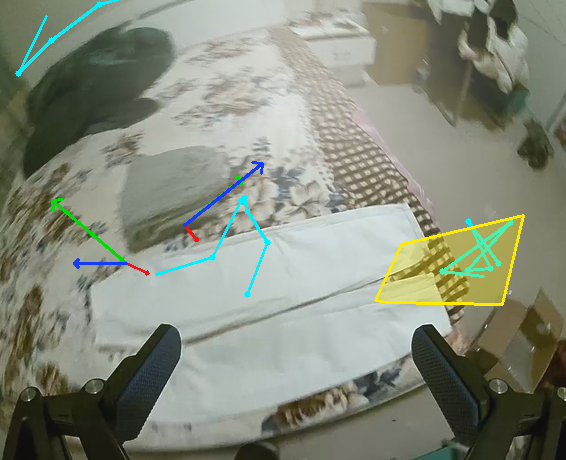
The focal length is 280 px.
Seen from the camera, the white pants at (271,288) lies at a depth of 0.532 m.
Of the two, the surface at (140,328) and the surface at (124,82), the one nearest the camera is the surface at (140,328).
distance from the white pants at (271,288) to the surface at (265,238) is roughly 0.109 m
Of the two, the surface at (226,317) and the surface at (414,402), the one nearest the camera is the surface at (226,317).
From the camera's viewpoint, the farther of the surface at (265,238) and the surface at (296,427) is the surface at (265,238).
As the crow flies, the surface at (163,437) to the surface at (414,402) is 0.828 m.
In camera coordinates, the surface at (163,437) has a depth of 0.412 m.
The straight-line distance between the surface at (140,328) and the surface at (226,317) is 0.203 m.
